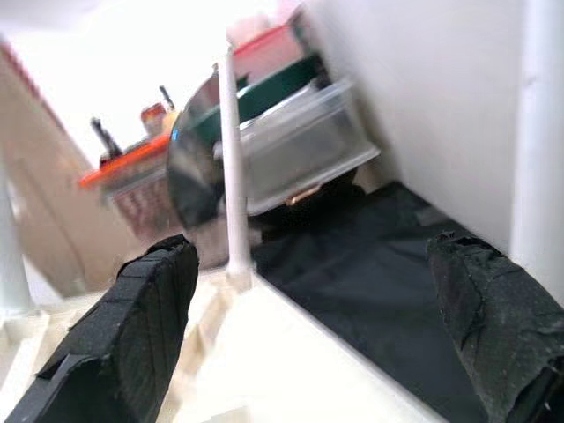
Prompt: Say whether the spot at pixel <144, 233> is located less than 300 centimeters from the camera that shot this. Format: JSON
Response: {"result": true}

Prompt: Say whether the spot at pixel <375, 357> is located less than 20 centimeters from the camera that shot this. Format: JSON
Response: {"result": false}

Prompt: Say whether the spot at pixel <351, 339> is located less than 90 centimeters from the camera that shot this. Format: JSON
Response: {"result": true}

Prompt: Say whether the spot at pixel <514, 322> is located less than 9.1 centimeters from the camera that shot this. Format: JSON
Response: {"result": true}

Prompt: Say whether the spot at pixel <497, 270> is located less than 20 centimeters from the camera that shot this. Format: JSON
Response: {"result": true}

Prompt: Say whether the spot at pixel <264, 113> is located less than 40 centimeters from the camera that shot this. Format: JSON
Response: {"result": false}

